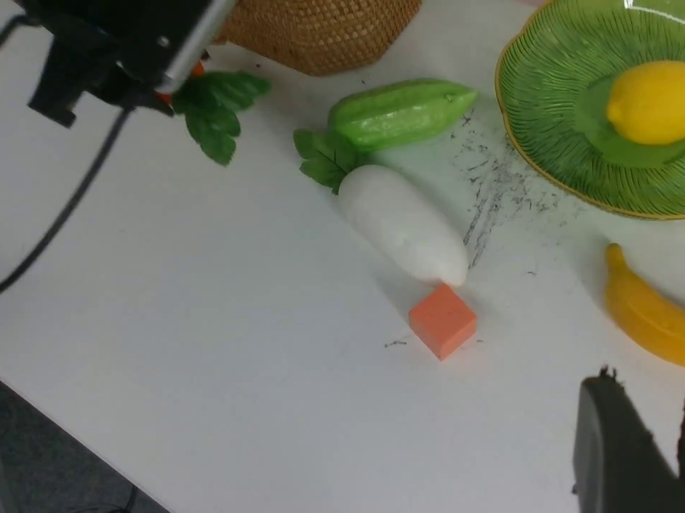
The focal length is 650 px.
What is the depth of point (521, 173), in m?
0.553
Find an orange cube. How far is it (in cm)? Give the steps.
Position in the image: (443, 318)
Endpoints: (423, 299), (462, 343)
Apparent span = √((462 - 423)² + (343 - 299)²) = 59 px
Actual span ≈ 4.2 cm
Depth = focal length × actual span / apparent span = 650 × 4.2 / 59 = 46.3 cm
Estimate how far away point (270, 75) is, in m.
0.618
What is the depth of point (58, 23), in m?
0.361
